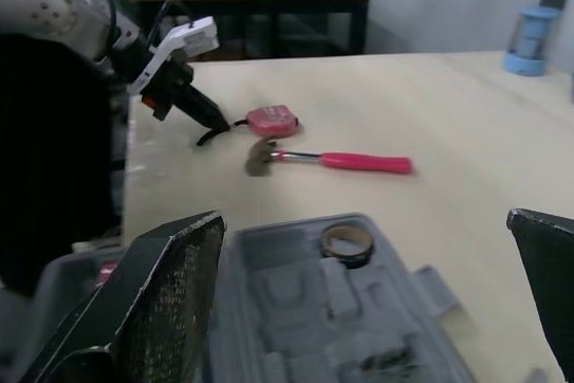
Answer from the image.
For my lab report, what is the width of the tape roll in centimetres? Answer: 4.1 cm.
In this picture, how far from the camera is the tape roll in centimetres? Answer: 33.9 cm.
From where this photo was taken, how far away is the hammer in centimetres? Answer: 45.2 cm.
